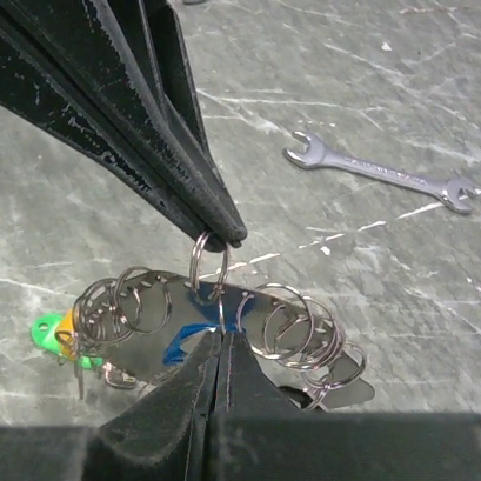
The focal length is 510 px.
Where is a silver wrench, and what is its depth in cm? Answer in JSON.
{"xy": [321, 158], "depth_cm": 42.0}
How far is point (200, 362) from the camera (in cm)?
11.4
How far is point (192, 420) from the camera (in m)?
0.083
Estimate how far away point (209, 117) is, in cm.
41.6
